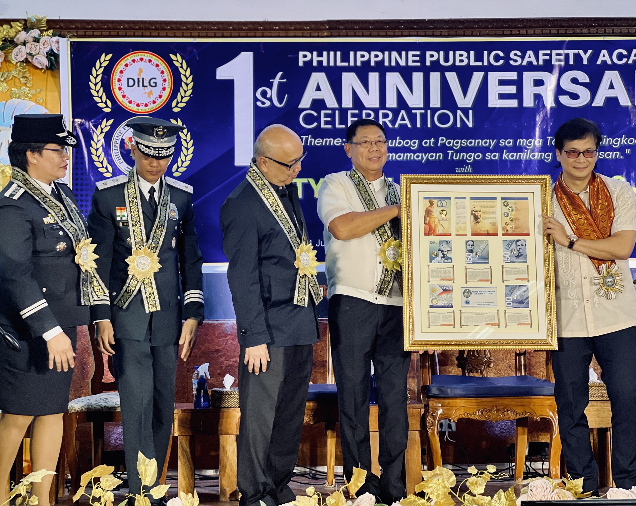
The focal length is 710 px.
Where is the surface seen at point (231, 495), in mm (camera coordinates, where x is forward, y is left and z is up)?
(3711, 453, -1273)

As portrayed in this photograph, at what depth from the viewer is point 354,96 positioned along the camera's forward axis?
4535mm

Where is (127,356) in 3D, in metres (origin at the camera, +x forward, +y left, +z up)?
(3.05, 0.82, -0.45)

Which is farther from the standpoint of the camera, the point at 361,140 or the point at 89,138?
the point at 89,138

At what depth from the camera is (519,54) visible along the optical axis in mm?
4535

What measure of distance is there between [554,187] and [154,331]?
1.95 metres

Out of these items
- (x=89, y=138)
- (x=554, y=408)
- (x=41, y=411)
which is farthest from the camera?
(x=89, y=138)

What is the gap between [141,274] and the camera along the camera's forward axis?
310 cm

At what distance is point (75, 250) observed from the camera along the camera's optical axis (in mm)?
3027

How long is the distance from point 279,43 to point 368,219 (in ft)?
6.38

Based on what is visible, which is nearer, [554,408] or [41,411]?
[41,411]

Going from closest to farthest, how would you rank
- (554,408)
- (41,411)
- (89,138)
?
(41,411)
(554,408)
(89,138)

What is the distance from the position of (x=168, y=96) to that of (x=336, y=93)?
1081 millimetres

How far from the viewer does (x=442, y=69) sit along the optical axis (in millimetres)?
4539

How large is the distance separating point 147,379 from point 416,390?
2.06 meters

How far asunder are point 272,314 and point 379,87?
2097 millimetres

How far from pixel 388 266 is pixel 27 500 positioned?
199cm

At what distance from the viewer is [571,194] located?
3.22 metres

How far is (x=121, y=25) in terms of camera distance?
4.49 m

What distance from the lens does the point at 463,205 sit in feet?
10.6

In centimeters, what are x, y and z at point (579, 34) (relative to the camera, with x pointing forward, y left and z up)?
(454, -168, 141)

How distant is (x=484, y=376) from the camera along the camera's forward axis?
4.38 m

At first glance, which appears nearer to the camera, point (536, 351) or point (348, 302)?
point (348, 302)
